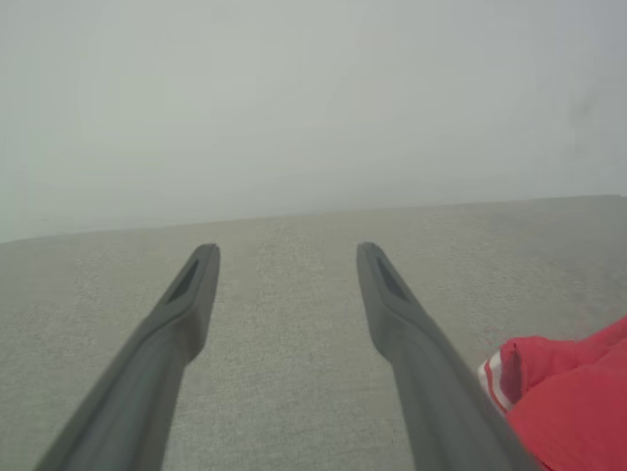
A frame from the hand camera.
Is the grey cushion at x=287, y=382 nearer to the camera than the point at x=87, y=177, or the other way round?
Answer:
The grey cushion at x=287, y=382
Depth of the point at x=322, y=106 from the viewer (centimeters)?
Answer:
About 59.3 cm
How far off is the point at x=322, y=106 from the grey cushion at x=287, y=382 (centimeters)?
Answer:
About 48.2 cm
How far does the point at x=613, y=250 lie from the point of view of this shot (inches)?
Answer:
About 15.4 in
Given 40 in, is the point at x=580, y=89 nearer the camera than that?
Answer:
Yes
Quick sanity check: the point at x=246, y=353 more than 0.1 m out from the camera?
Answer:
Yes
